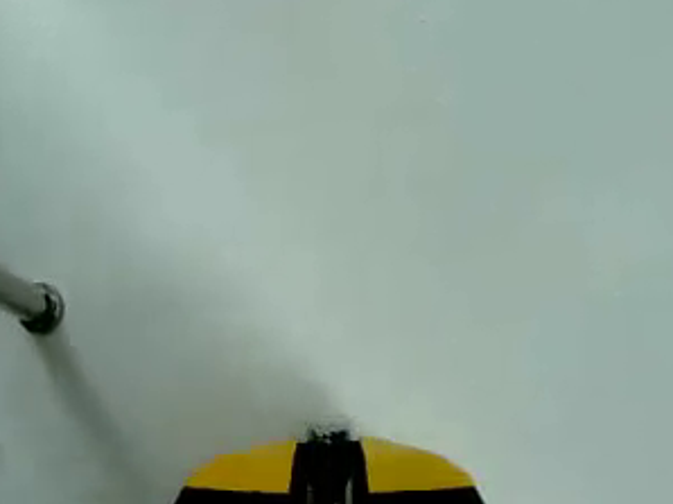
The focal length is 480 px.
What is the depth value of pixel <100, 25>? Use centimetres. 17.5 cm.
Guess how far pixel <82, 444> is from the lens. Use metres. 0.126 m.
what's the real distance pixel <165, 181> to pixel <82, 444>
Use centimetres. 9.2 cm.
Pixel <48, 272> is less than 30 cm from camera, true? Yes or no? Yes.
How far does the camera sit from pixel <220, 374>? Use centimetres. 13.8 cm.
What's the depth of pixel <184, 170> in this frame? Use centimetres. 15.8 cm.
